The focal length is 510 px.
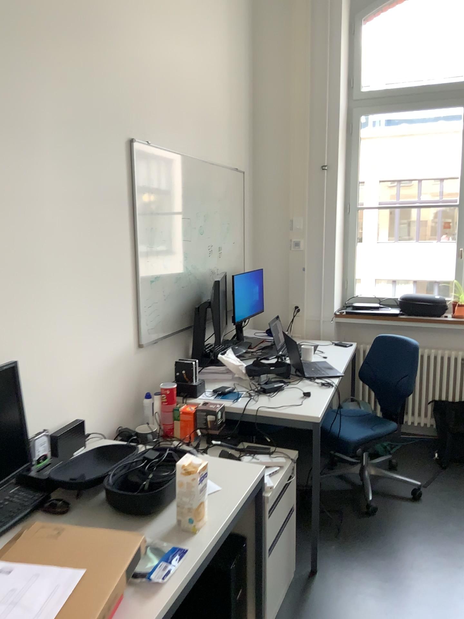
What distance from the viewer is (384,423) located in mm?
3143

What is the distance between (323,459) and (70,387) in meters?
1.76

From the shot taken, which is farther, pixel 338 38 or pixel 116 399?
pixel 338 38

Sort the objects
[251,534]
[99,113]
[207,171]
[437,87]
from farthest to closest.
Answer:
1. [437,87]
2. [207,171]
3. [99,113]
4. [251,534]

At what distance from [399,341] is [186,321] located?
1377 mm

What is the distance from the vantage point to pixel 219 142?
346 cm

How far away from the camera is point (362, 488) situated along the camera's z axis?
3096 millimetres

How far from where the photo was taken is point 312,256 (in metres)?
3.98

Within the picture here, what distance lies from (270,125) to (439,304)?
6.09ft

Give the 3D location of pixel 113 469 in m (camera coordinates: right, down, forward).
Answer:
(-0.40, 0.57, 1.75)

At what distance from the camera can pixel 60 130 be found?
6.51 feet

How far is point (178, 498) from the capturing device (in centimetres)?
152

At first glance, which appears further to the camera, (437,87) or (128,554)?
(437,87)

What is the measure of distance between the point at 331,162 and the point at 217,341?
65.5 inches

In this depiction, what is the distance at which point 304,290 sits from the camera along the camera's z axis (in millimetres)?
4047

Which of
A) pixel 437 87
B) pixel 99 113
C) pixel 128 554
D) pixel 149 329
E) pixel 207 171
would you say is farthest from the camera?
pixel 437 87

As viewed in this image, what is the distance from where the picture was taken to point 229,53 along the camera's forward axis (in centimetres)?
359

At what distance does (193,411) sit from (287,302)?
6.20 ft

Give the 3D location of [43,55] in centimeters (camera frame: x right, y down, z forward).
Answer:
(-69, -91, 188)

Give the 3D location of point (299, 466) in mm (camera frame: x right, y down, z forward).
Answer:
(315, 753, 2361)

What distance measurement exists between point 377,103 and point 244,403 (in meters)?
2.70

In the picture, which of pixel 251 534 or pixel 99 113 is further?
pixel 99 113

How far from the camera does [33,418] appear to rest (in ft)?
6.25
